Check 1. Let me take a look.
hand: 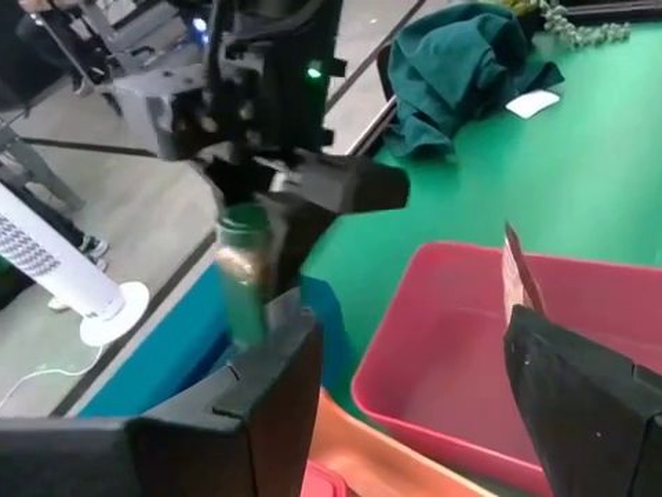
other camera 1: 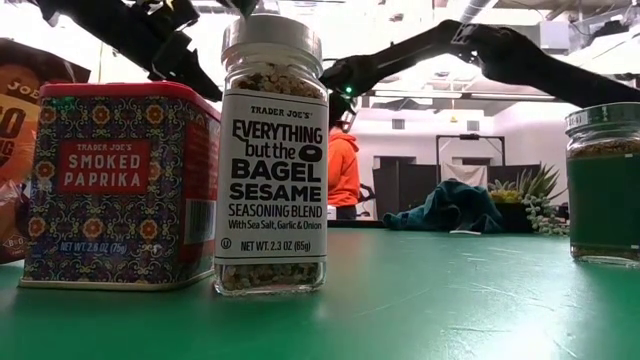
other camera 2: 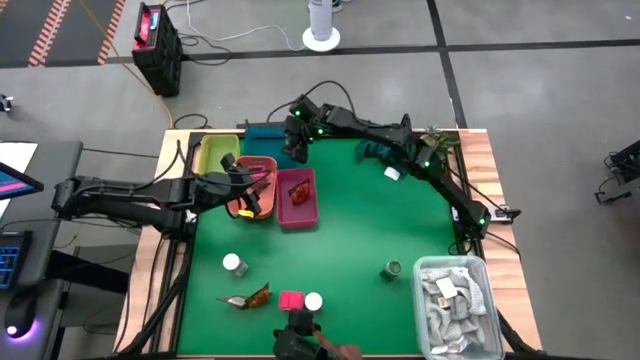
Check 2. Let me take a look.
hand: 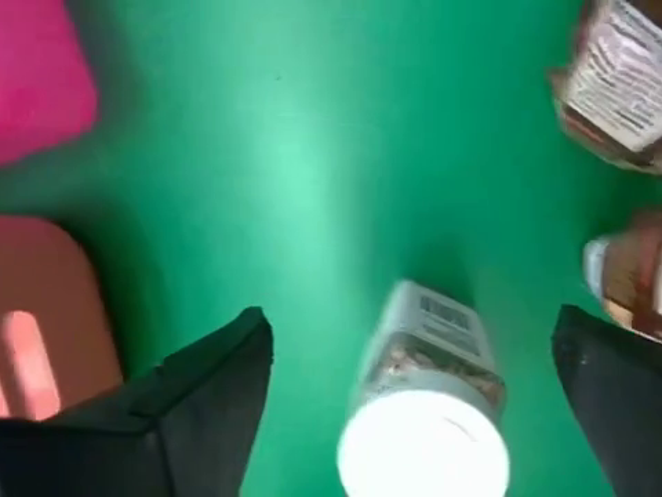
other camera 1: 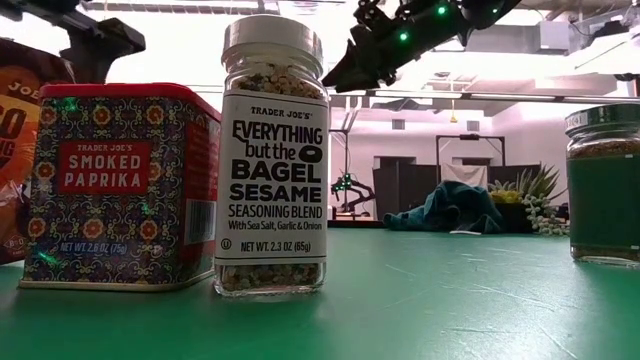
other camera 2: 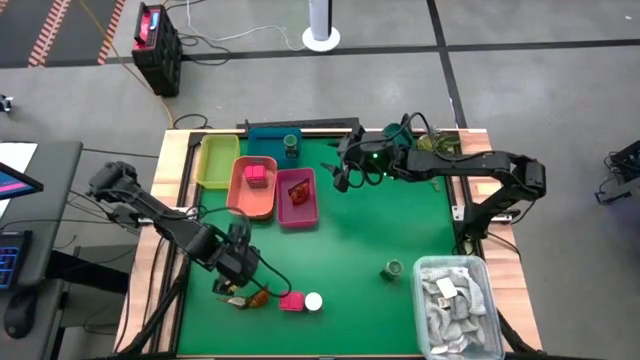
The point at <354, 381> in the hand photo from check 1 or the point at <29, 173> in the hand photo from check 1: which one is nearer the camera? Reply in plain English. The point at <354, 381> in the hand photo from check 1 and the point at <29, 173> in the hand photo from check 1 differ in depth, and the closer of them is the point at <354, 381> in the hand photo from check 1.
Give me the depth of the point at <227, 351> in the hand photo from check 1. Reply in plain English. From where the picture was taken, the point at <227, 351> in the hand photo from check 1 is about 0.39 m away.
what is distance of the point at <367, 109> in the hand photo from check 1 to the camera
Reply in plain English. From where the picture was taken, the point at <367, 109> in the hand photo from check 1 is about 2.44 m away.
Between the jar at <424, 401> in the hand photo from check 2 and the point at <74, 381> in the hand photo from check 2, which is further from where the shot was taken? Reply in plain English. Between the point at <74, 381> in the hand photo from check 2 and the jar at <424, 401> in the hand photo from check 2, the greater distance from the camera belongs to the point at <74, 381> in the hand photo from check 2.
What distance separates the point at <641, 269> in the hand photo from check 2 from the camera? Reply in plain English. The estimated depth of the point at <641, 269> in the hand photo from check 2 from the camera is 0.16 m.
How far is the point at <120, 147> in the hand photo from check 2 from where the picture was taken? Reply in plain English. Along the camera's viewing axis, the point at <120, 147> in the hand photo from check 2 is 0.23 m out.
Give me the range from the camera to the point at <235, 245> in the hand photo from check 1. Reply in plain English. Looking through the camera, the point at <235, 245> in the hand photo from check 1 is about 0.28 m away.
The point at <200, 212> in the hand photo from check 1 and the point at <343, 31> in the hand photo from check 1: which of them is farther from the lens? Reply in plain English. Of the point at <200, 212> in the hand photo from check 1 and the point at <343, 31> in the hand photo from check 1, the one farther from the camera is the point at <343, 31> in the hand photo from check 1.
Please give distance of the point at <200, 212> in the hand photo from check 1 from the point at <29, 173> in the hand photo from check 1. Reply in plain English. The real-world distance between the point at <200, 212> in the hand photo from check 1 and the point at <29, 173> in the hand photo from check 1 is approximately 1.22 m.
